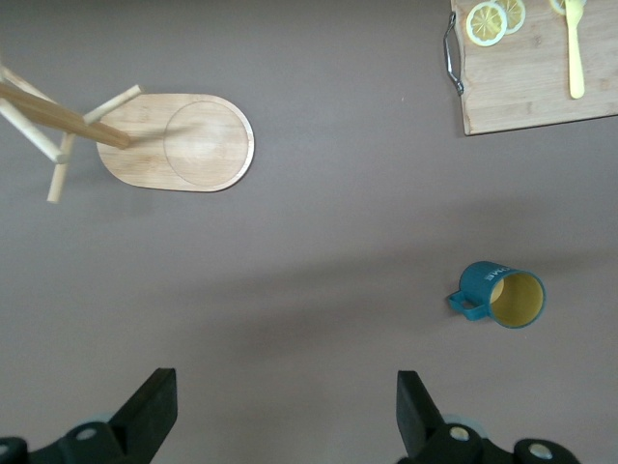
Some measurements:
Question: In this picture, how far from the camera is the surface at (63,211), in mm?
Answer: 537 millimetres

Question: Distance of the surface at (161,37) from the lens, in mm?
Answer: 522 millimetres

Question: What distance is the surface at (485,242) from the camera at, in mm?
Answer: 591 millimetres

Question: Is the surface at (44,423) in excess of 330 millimetres from the lens? (Y/N)
Answer: Y

Question: How far into the scene is the surface at (246,56), counting from the camera, in mm?
Answer: 533 millimetres

Question: i need the depth for the surface at (549,186)
In mm, please.
Answer: 588 millimetres

Question: is the surface at (379,198) closer than 400 millimetres to the camera
(Y/N)
Answer: N

